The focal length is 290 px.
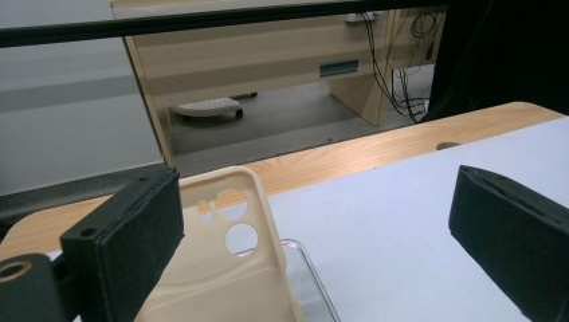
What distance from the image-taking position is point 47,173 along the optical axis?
1.22 m

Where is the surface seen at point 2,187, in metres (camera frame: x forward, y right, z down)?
(1.192, -1.169, 0.109)

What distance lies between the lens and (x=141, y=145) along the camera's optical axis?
1.30m

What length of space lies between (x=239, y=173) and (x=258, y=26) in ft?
3.94

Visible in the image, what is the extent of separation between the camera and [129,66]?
112.0 cm

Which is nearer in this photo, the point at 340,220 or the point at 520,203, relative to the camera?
the point at 520,203

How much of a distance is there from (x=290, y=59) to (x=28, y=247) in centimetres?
123.5

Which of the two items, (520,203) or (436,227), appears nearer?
(520,203)

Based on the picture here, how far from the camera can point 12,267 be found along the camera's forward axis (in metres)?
0.06

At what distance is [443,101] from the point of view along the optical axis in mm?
1371

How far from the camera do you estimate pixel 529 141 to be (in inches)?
15.20

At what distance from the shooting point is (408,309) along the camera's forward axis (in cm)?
20.9

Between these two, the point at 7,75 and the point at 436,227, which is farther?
the point at 7,75

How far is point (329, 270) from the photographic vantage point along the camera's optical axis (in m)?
0.24

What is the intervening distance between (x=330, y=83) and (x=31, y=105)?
66.03 inches

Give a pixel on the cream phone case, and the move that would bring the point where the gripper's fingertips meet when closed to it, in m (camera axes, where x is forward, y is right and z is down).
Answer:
[220, 267], offset (0.044, -0.045, 0.051)

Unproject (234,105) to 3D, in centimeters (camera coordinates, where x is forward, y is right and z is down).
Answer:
(183.3, -32.3, -34.9)

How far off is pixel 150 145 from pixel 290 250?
1235mm
